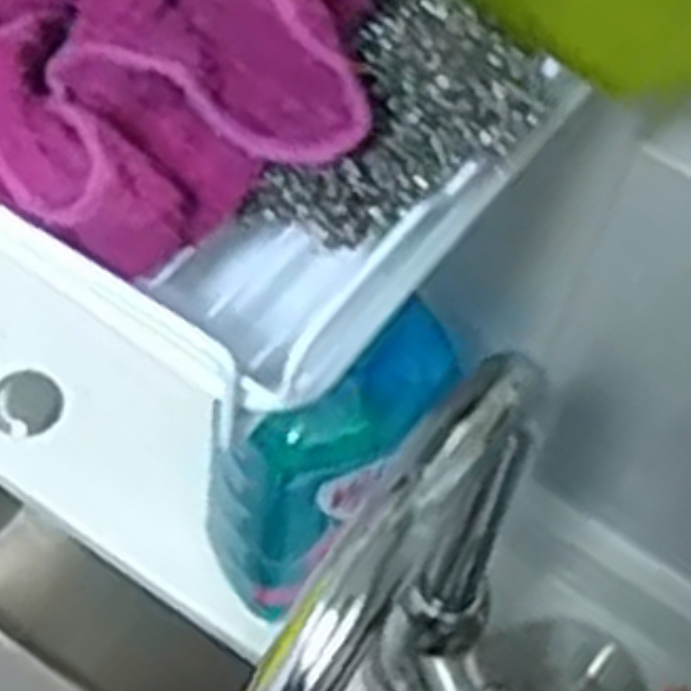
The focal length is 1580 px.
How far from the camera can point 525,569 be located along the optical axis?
29.73 inches

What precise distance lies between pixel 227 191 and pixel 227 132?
2.2cm

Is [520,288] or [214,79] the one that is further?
[520,288]

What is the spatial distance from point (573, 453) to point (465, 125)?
0.344 m

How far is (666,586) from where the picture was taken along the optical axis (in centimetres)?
77.1

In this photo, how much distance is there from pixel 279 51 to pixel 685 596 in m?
0.465

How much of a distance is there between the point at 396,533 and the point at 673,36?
157 millimetres

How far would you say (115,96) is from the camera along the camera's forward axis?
0.402 m

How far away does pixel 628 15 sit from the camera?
1.439ft

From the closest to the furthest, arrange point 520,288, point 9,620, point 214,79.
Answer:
point 214,79, point 520,288, point 9,620

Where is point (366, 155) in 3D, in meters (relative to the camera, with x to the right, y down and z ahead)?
(0.005, -0.050, 0.414)

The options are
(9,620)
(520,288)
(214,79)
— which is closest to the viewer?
(214,79)

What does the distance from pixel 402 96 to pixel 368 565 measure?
0.123m

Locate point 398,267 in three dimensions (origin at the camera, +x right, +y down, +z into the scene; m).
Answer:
(0.014, -0.022, 0.437)

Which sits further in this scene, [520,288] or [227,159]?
[520,288]

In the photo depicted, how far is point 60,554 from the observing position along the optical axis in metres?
0.996

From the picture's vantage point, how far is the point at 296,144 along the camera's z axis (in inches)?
15.47

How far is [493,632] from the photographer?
2.481 feet

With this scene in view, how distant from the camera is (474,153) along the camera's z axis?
1.390ft

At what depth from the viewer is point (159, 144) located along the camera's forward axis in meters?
0.408

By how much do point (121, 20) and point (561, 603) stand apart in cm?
43.9

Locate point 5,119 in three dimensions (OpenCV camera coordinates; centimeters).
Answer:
(-8.4, -5.6, 38.8)
